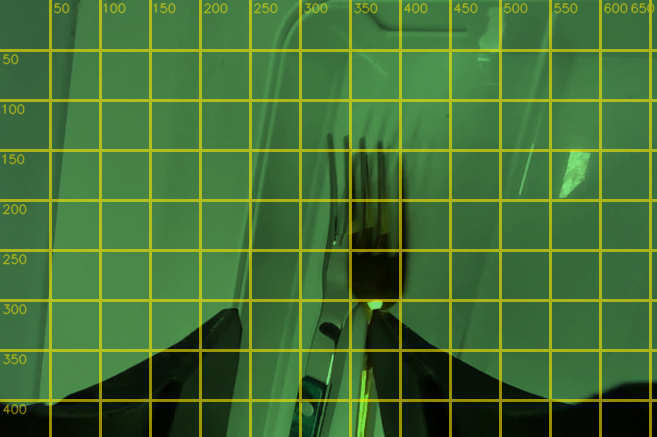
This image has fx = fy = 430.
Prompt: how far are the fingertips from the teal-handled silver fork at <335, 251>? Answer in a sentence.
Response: The straight-line distance between the gripper tips and the teal-handled silver fork at <335, 251> is 4.0 centimeters.

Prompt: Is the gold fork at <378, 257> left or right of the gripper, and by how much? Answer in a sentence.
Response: Compared with the fingertips, the gold fork at <378, 257> sits off to the side by 2.9 centimeters right.

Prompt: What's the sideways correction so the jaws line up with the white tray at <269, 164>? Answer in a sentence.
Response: The left-right offset of the white tray at <269, 164> with respect to the end effector is 1.3 centimeters left.

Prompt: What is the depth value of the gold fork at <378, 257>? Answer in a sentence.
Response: The gold fork at <378, 257> has a depth from the camera of 16.6 centimeters.

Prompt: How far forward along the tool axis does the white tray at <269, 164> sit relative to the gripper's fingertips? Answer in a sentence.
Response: Moving straight along its axis, the tool tip reaches the level of the white tray at <269, 164> after 4.5 centimeters.

